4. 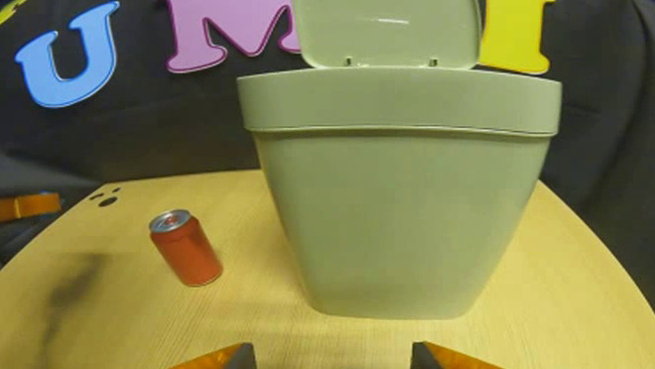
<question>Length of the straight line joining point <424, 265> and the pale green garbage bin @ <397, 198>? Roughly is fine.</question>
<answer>About 7 cm</answer>
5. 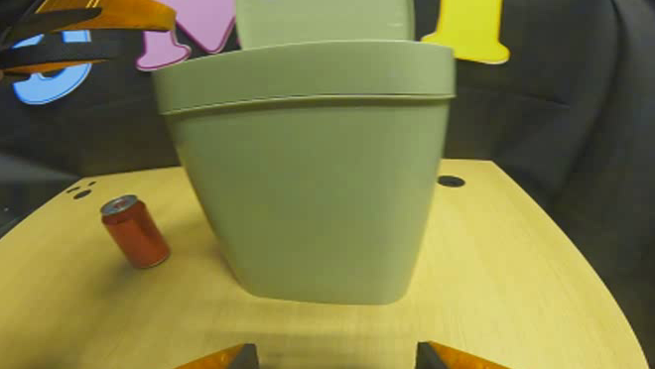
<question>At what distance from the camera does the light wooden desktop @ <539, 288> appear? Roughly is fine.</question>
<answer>About 26 cm</answer>
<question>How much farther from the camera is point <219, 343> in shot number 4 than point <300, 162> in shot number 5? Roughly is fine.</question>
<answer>6 cm</answer>
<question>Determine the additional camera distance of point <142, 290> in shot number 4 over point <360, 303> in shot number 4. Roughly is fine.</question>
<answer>About 7 cm</answer>
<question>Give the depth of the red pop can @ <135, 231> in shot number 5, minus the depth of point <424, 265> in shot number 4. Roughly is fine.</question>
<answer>9 cm</answer>
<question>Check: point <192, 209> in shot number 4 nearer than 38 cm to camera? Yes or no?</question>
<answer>No</answer>
